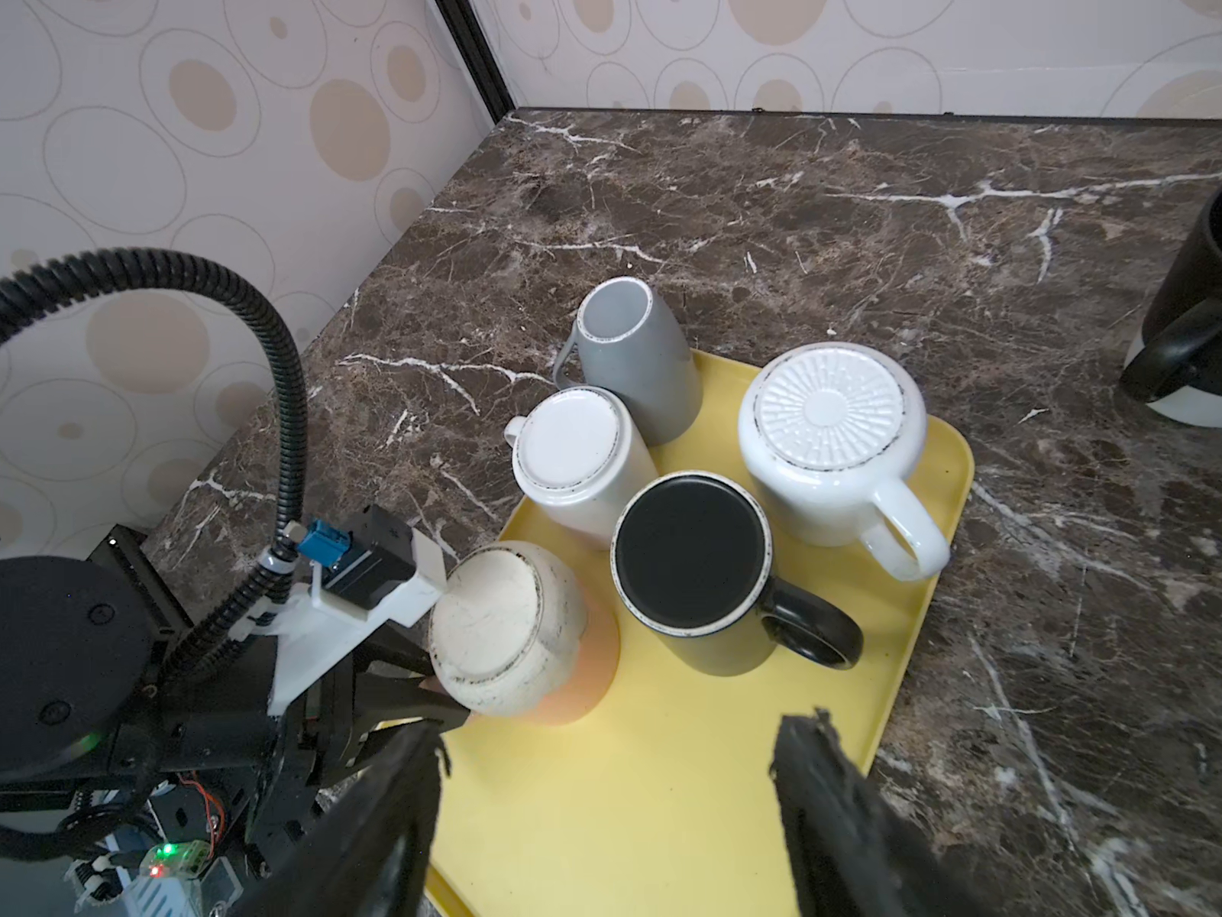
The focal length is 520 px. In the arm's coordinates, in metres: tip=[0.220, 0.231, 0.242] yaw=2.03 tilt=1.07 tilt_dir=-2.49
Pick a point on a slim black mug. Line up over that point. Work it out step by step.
Slim black mug: at (697, 587)
Where the gripper would land: (746, 784)
Gap right in the picture ≈ 0.000 m
Gap up in the picture ≈ 0.072 m
Picture right, in the arm's axes = (cos(yaw), sin(yaw)) = (cos(2.03), sin(2.03)) = (-0.443, 0.896)
Picture up, in the arm's axes = (-sin(yaw), cos(yaw)) = (-0.896, -0.443)
Move = gap right * picture right + gap up * picture up = 0.000 * (-0.443, 0.896) + 0.072 * (-0.896, -0.443) = (-0.065, -0.032) m
Target = tip + move = (0.220, 0.231) + (-0.065, -0.032) = (0.155, 0.199) m
Distance to move = sqrt((-0.065)^2 + (-0.032)^2) = 0.072 m
Lined up before moving (within 0.02 m)? 0.072 >= 0.02, so no
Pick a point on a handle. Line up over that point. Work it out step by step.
Handle: at (804, 622)
Where the gripper would land: (746, 784)
Gap right in the picture ≈ 0.043 m
Gap up in the picture ≈ 0.056 m
Picture right, in the arm's axes = (cos(yaw), sin(yaw)) = (cos(2.03), sin(2.03)) = (-0.443, 0.896)
Picture up, in the arm's axes = (-sin(yaw), cos(yaw)) = (-0.896, -0.443)
Move = gap right * picture right + gap up * picture up = 0.043 * (-0.443, 0.896) + 0.056 * (-0.896, -0.443) = (-0.069, 0.014) m
Target = tip + move = (0.220, 0.231) + (-0.069, 0.014) = (0.151, 0.245) m
Distance to move = sqrt((-0.069)^2 + 0.014^2) = 0.070 m
Lined up before moving (within 0.02 m)? 0.070 >= 0.02, so no
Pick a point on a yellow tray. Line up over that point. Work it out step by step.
Yellow tray: at (616, 813)
Where the gripper would land: (746, 784)
Gap right in the picture ≈ -0.074 m
Gap up in the picture ≈ -0.012 m
Picture right, in the arm's axes = (cos(yaw), sin(yaw)) = (cos(2.03), sin(2.03)) = (-0.443, 0.896)
Picture up, in the arm's axes = (-sin(yaw), cos(yaw)) = (-0.896, -0.443)
Move = gap right * picture right + gap up * picture up = -0.074 * (-0.443, 0.896) + (-0.012) * (-0.896, -0.443) = (0.044, -0.061) m
Target = tip + move = (0.220, 0.231) + (0.044, -0.061) = (0.264, 0.170) m
Distance to move = sqrt(0.044^2 + (-0.061)^2) = 0.075 m
Lined up before moving (within 0.02 m)? 0.075 >= 0.02, so no
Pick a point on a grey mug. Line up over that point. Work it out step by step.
Grey mug: at (626, 335)
Where the gripper would land: (746, 784)
Gap right in the picture ≈ -0.026 m
Gap up in the picture ≈ 0.220 m
Picture right, in the arm's axes = (cos(yaw), sin(yaw)) = (cos(2.03), sin(2.03)) = (-0.443, 0.896)
Picture up, in the arm's axes = (-sin(yaw), cos(yaw)) = (-0.896, -0.443)
Move = gap right * picture right + gap up * picture up = -0.026 * (-0.443, 0.896) + 0.220 * (-0.896, -0.443) = (-0.186, -0.121) m
Target = tip + move = (0.220, 0.231) + (-0.186, -0.121) = (0.034, 0.110) m
Distance to move = sqrt((-0.186)^2 + (-0.121)^2) = 0.222 m
Lined up before moving (within 0.02 m)? 0.222 >= 0.02, so no
